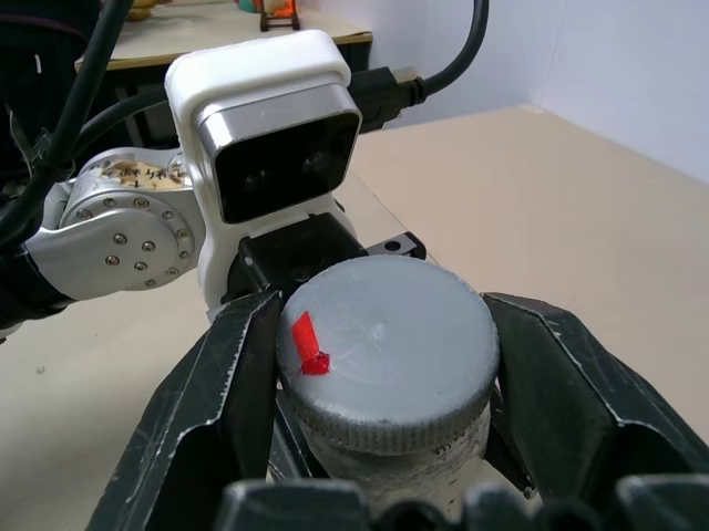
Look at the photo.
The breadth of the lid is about 4 cm.
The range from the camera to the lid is 9 cm.
